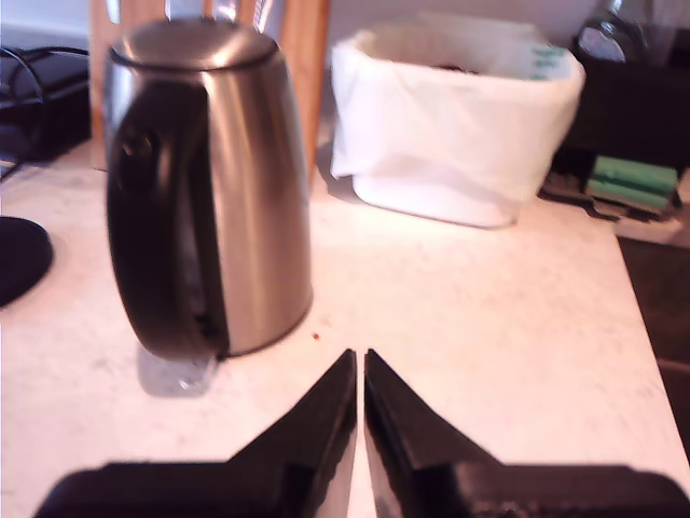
Question: is the camera less than 1.1 m away from the point at x=12, y=263
a: Yes b: No
Answer: a

Question: is the camera less than 0.34 m away from the point at x=553, y=227
a: Yes b: No
Answer: b

Question: is the camera less than 0.18 m away from the point at x=14, y=461
a: No b: Yes
Answer: a

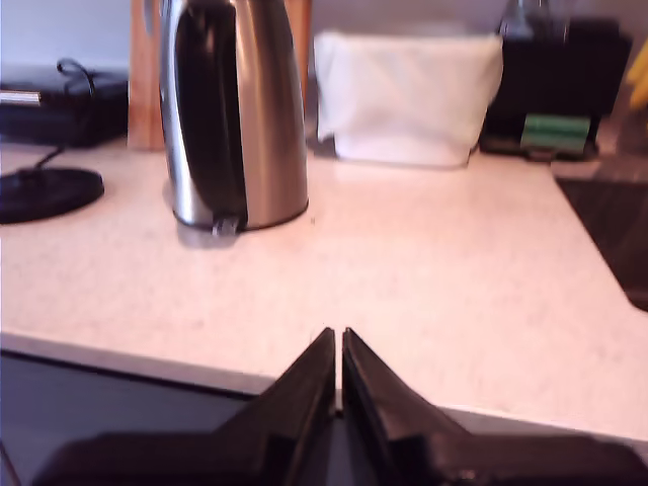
Question: is the camera less than 2 m away from the point at x=421, y=181
a: Yes b: No
Answer: a

Question: is the camera less than 0.6 m away from the point at x=349, y=30
a: No b: Yes
Answer: a

Question: is the camera less than 0.4 m away from the point at x=485, y=104
a: Yes b: No
Answer: b

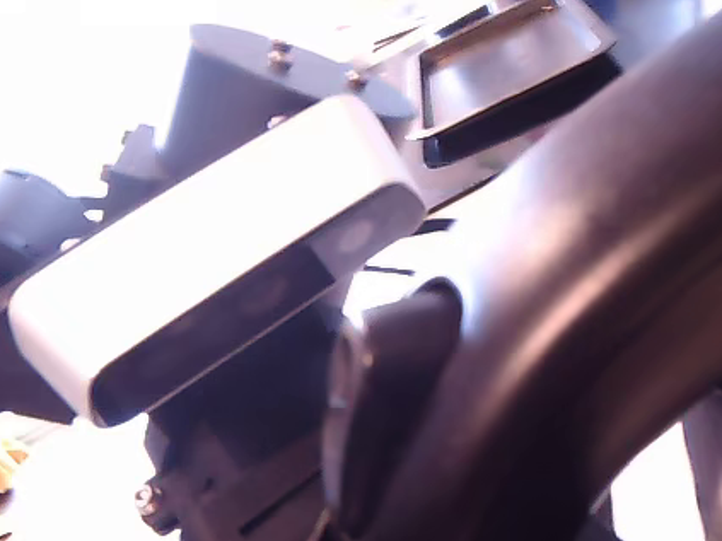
Question: is the camera less than 0.09 m away from the point at x=250, y=516
a: No b: Yes
Answer: a

Question: is the camera less than 0.1 m away from the point at x=500, y=234
a: No b: Yes
Answer: b

Question: is the camera less than 0.1 m away from the point at x=313, y=200
a: No b: Yes
Answer: a

